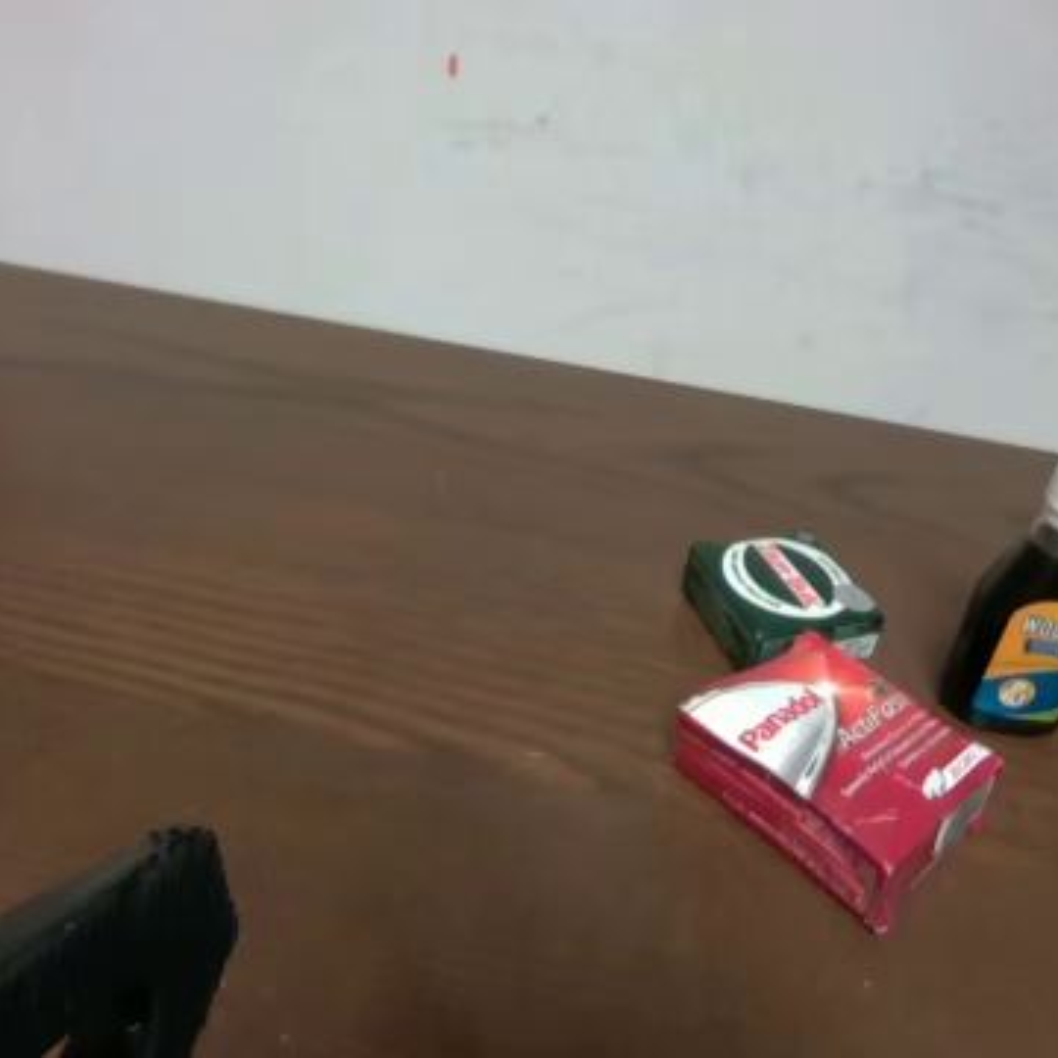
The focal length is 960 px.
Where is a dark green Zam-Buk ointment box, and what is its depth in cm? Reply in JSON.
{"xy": [774, 592], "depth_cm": 38.8}
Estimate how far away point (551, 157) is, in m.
0.55
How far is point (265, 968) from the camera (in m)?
0.25
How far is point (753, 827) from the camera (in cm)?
31.0
